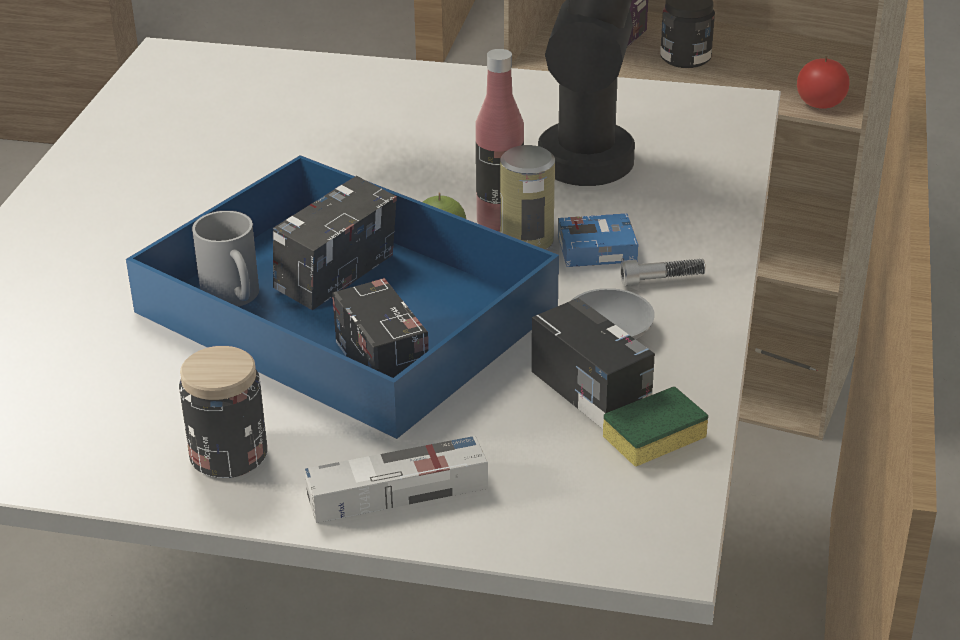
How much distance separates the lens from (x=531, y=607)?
2.648 metres

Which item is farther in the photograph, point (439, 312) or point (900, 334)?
point (439, 312)

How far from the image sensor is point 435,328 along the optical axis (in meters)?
1.897

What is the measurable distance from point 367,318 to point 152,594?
1078 mm

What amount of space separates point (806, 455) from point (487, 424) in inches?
52.60

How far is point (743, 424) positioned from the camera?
302.7 centimetres

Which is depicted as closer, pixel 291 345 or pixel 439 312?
pixel 291 345

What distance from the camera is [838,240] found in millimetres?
2938

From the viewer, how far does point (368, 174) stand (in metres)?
2.195

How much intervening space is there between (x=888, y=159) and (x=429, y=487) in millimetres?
996

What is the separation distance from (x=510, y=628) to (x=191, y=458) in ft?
3.423

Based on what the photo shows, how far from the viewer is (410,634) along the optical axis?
2602mm

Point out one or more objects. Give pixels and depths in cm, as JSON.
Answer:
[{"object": "bottle", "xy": [495, 136], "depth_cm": 199.6}, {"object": "can", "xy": [528, 194], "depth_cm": 197.5}]

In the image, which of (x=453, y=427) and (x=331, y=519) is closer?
(x=331, y=519)

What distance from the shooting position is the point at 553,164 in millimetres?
1975

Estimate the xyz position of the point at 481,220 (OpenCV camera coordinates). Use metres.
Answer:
(0.002, -0.126, 2.078)

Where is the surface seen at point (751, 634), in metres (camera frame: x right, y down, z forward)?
(0.429, 0.497, 2.594)

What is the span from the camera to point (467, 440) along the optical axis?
5.503 ft
